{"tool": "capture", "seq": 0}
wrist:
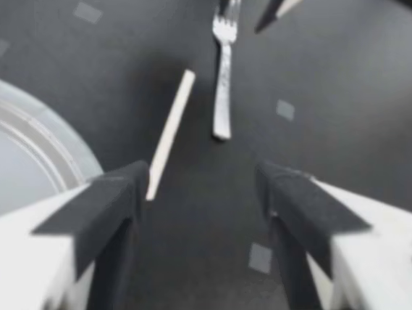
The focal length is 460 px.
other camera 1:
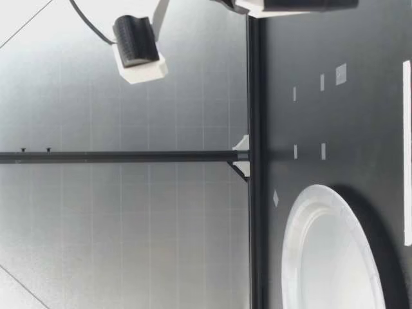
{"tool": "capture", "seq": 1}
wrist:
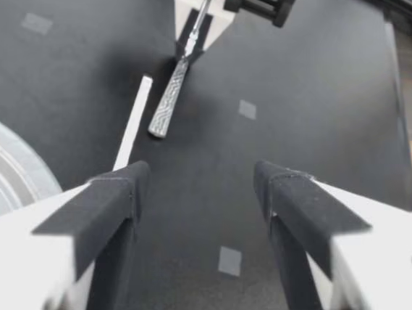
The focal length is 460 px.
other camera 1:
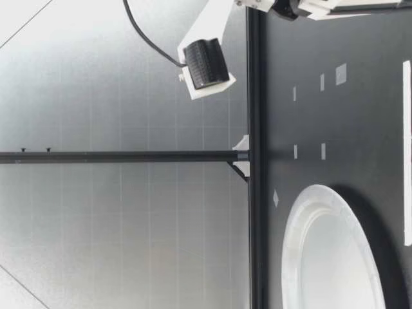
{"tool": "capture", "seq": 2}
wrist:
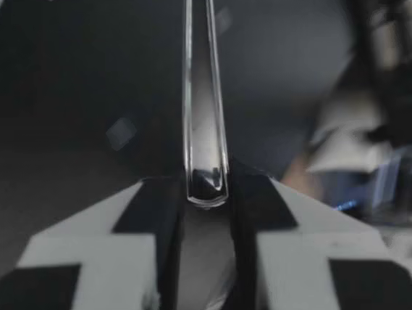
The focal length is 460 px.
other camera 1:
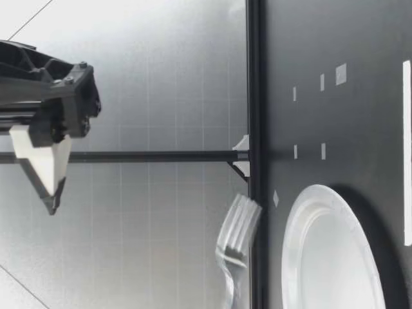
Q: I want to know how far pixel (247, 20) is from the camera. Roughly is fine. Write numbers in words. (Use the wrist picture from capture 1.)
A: Fifty-four centimetres
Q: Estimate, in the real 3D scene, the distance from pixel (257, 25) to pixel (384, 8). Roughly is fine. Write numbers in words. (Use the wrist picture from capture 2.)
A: Forty-eight centimetres
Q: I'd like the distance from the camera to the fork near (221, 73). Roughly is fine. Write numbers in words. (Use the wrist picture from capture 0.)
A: Forty-five centimetres
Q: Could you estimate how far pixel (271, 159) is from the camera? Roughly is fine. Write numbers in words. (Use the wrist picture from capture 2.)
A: Fifty-two centimetres
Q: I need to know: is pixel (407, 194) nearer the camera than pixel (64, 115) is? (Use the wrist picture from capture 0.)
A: No
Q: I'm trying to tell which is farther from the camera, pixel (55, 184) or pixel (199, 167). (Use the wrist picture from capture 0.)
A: Pixel (199, 167)
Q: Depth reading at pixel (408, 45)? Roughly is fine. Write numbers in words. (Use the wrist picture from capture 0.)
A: Sixty-two centimetres
